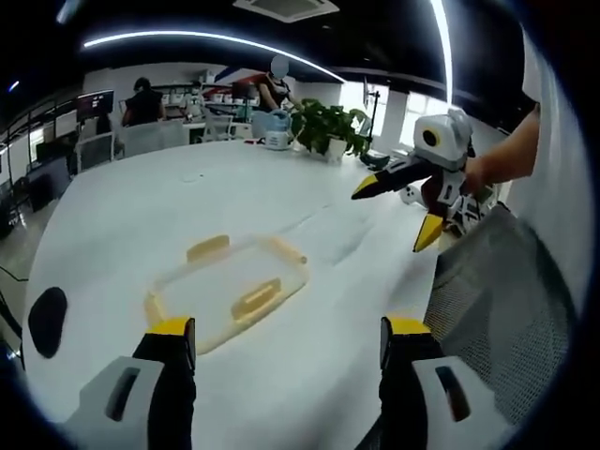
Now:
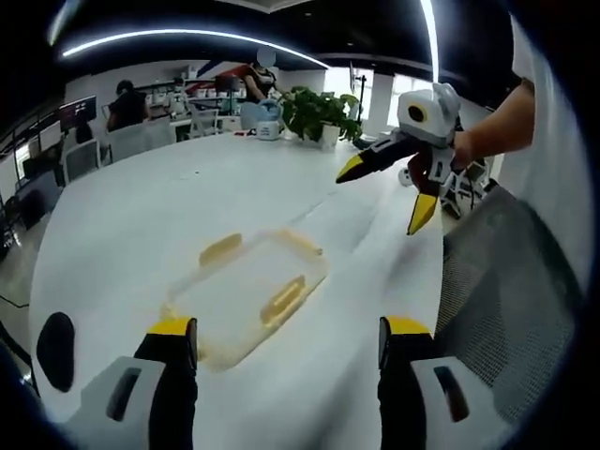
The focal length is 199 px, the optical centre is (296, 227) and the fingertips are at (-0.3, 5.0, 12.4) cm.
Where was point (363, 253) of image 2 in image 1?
[348, 265]
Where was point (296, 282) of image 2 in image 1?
[271, 284]
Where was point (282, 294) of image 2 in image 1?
[255, 294]
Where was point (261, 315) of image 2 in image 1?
[232, 311]
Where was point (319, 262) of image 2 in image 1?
[301, 269]
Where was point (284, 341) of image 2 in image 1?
[256, 340]
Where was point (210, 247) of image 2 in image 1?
[197, 245]
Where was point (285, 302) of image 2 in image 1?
[257, 301]
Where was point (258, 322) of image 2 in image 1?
[230, 318]
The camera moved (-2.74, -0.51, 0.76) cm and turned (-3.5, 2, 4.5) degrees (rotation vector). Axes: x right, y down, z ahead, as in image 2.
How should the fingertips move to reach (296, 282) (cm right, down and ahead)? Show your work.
Same point in image 1: (271, 284)
Lens distortion: small
Corrected for the turn = (271, 284) rotated by (3.5, -2, -4.5) degrees = (268, 273)
Disparity in x = 268 - 296 = -28 px
Pixels from centre = 268 - 296 = -28 px
Depth = (focal length × move right - pixels from centre × move ahead) / disparity = (199 × (-2.74) - (-28) × 0.76) / (-28) = (-545.26 - (-21.28)) / (-28) = -523.98 / (-28) = 18.7 cm
Right of the camera ≈ 0.1 cm
Down from the camera ≈ 5.3 cm
From the fingertips = (right, down, depth) - fingertips = (0.1, 5.3, 18.7) - (-0.3, 5.0, 12.4) = (0.4, 0.3, 6.3) cm
Between the fingers? no
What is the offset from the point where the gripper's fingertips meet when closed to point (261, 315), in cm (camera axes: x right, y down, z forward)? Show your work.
Same point in image 1: (232, 311)
Lens distortion: too large to triangulate
Depth by eye ≈ 15.2 cm
Right of the camera ≈ -2.9 cm
Down from the camera ≈ 7.3 cm
From the fingertips = (right, down, depth) - fingertips = (-2.9, 7.3, 15.2) - (-0.3, 5.0, 12.4) = (-2.6, 2.3, 2.8) cm
Between the fingers? no
